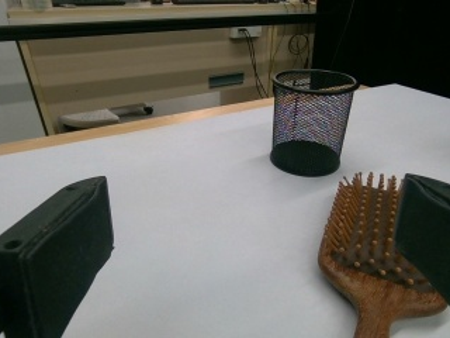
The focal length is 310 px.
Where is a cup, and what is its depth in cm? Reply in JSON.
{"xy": [312, 92], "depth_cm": 29.1}
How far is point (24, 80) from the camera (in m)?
1.190
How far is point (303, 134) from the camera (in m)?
0.318
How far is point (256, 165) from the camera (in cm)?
35.9
